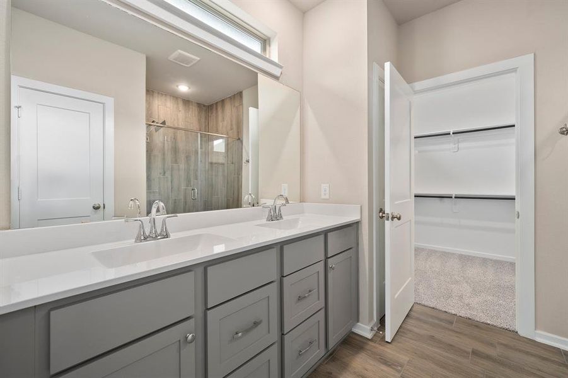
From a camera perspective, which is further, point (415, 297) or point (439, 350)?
point (415, 297)

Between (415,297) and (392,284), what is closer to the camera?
(392,284)

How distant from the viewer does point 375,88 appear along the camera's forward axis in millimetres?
2027

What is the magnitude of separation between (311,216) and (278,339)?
1053mm

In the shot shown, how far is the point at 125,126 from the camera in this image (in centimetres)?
128

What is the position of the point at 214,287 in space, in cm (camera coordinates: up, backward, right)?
(-40, -102, -28)

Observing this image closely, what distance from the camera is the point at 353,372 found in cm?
157

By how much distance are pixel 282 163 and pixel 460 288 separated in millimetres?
2357

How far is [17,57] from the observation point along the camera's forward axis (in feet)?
3.30

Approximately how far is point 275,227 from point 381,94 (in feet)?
4.69

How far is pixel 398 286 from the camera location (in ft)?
6.48

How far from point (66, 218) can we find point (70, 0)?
0.96 meters

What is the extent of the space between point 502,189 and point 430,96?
175cm

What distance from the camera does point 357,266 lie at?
78.4 inches

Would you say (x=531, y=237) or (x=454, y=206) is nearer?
(x=531, y=237)

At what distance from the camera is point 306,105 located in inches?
92.7

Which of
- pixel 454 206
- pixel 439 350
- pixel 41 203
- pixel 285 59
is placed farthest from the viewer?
pixel 454 206

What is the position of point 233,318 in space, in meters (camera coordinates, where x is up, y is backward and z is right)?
(-0.55, -1.08, -0.21)

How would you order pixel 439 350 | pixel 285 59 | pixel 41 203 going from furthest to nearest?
1. pixel 285 59
2. pixel 439 350
3. pixel 41 203

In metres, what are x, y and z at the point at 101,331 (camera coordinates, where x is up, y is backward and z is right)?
(-0.41, -0.74, -0.53)

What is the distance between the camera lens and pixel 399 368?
5.23 ft

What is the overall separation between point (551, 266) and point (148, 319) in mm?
2533

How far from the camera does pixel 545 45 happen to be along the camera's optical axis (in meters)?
1.83
